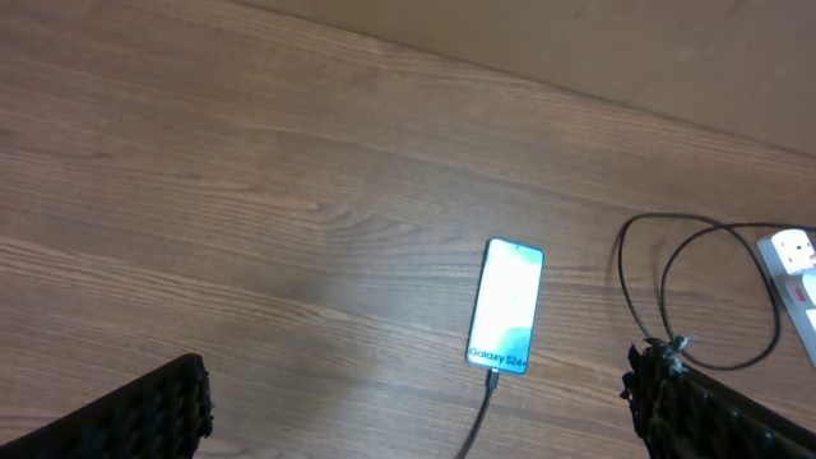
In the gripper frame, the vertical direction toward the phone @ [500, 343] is down.
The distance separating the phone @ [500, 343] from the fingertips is 17 inches.
